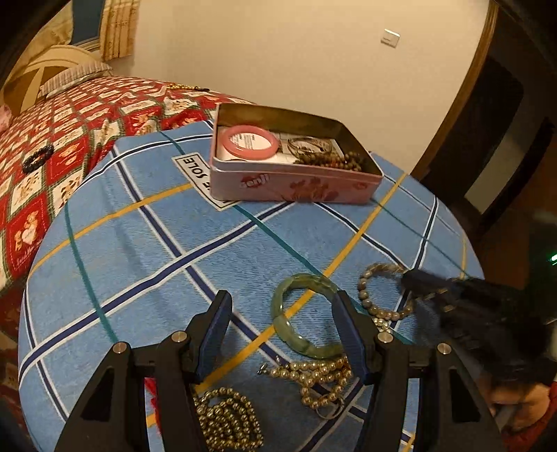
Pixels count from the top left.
From where this photo was taken, how far away is the blue plaid cloth near x=146, y=250?
145 millimetres
ok so the spot at pixel x=387, y=227 and the spot at pixel x=284, y=286, which one is further away from the camera in this shot
the spot at pixel x=387, y=227
Quick one: depth of the spot at pixel x=381, y=161?
350 millimetres
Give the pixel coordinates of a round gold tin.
I don't see the round gold tin anywhere in the frame.
Can you see an open pink tin?
yes
